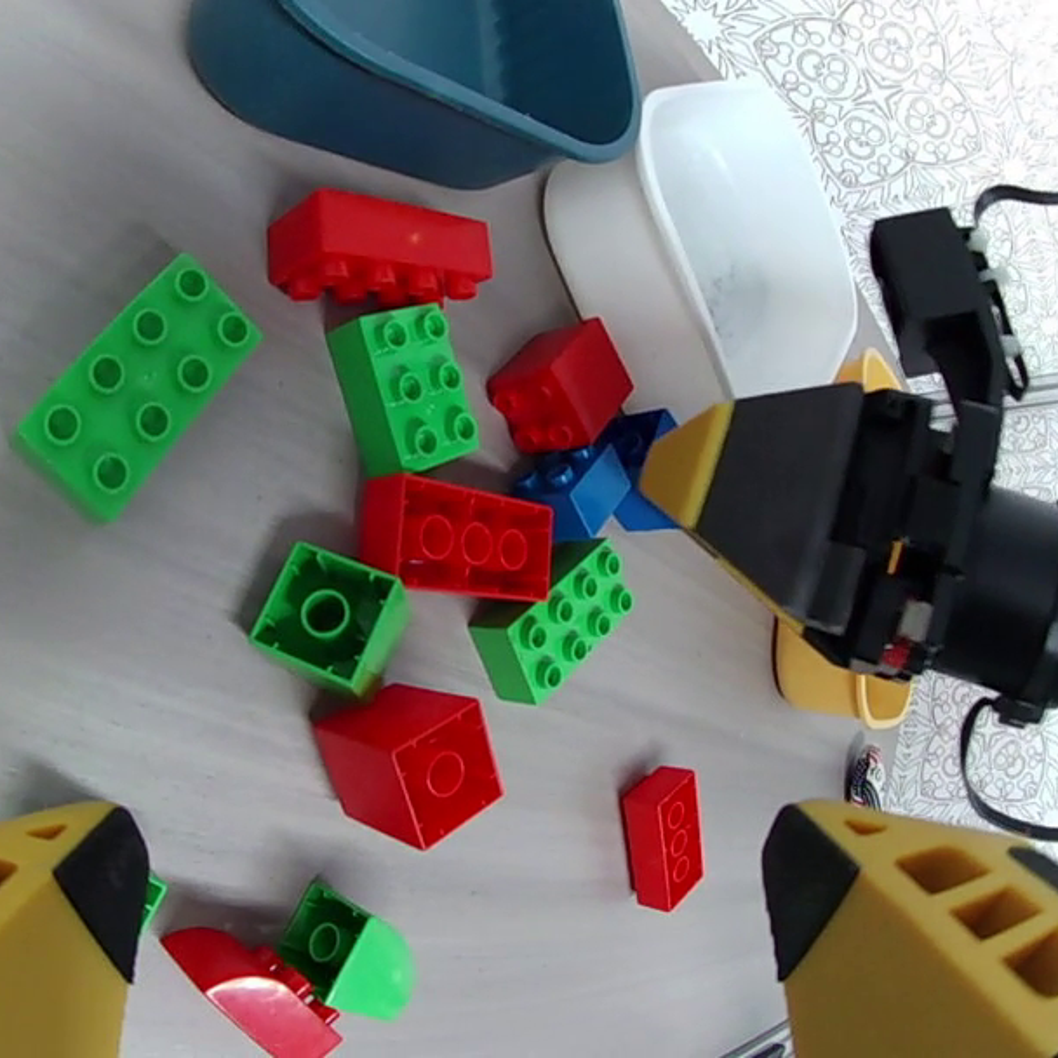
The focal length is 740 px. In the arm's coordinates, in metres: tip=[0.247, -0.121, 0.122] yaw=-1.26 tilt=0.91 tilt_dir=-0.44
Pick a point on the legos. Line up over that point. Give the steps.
Legos: pixel (458, 535)
Spot straight below the gripper: (146, 740)
Offset right in the image ≈ 0.089 m
Offset up in the image ≈ 0.059 m
Image right, in the arm's axes = (cos(yaw), sin(yaw)) = (cos(-1.26), sin(-1.26)) = (0.306, -0.952)
Image up, in the arm's axes = (-sin(yaw), cos(yaw)) = (0.952, 0.306)
Move = offset right × image right + offset up × image up = 0.089 × (0.306, -0.952) + 0.059 × (0.952, 0.306) = (0.083, -0.067) m
New position = tip + move = (0.247, -0.121) + (0.083, -0.067) = (0.330, -0.188) m
Length of the move = √(0.083² + (-0.067)²) = 0.107 m
Lined up before the move (within 0.02 m)? 0.107 ≥ 0.02, so no
